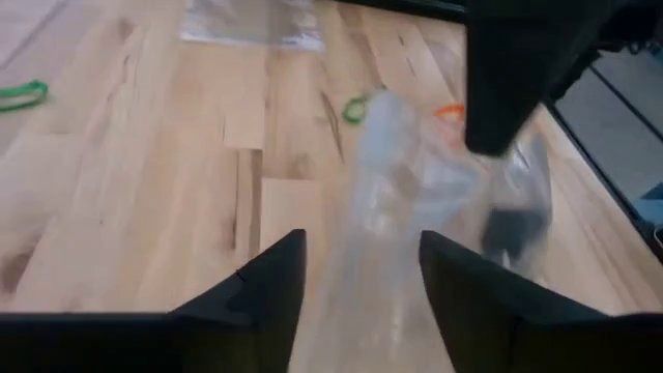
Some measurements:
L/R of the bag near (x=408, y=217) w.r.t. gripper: right
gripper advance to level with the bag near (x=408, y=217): 15.6 cm
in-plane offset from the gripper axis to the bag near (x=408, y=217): right: 5.0 cm and down: 6.0 cm
